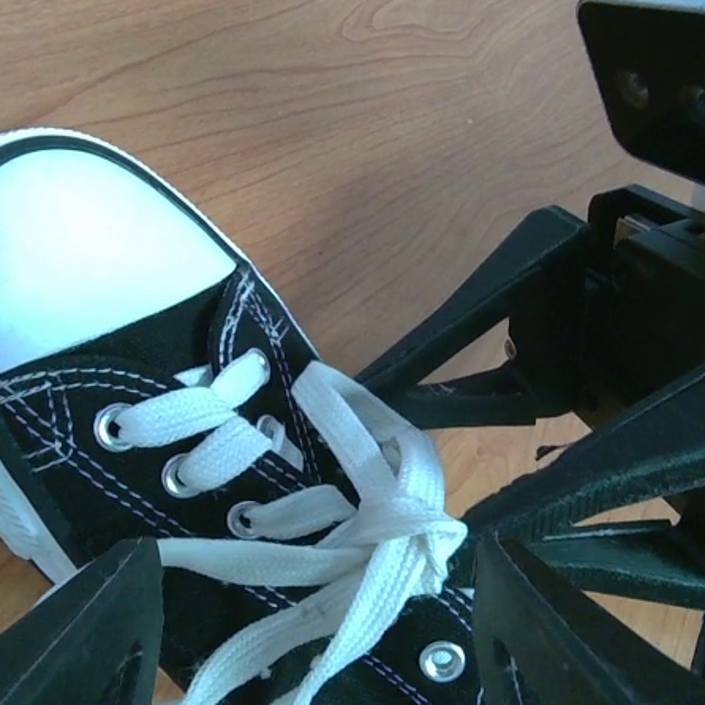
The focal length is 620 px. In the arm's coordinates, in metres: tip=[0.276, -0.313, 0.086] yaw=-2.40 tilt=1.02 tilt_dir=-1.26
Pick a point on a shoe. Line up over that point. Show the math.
Shoe: pixel (125, 388)
Where the gripper would land: (219, 594)
Offset right in the image: about -0.025 m
Offset up in the image: about 0.036 m
Image right, in the arm's axes = (cos(yaw), sin(yaw)) = (cos(-2.40), sin(-2.40)) = (-0.737, -0.675)
Image up, in the arm's axes = (-sin(yaw), cos(yaw)) = (0.675, -0.737)
Move = offset right * image right + offset up * image up = -0.025 * (-0.737, -0.675) + 0.036 * (0.675, -0.737) = (0.043, -0.010) m
Goal = tip + move = (0.276, -0.313) + (0.043, -0.010) = (0.319, -0.323) m
Length of the move = sqrt(0.043^2 + (-0.010)^2) = 0.044 m
Lined up to begin with (within 0.02 m)? 0.044 >= 0.02, so no
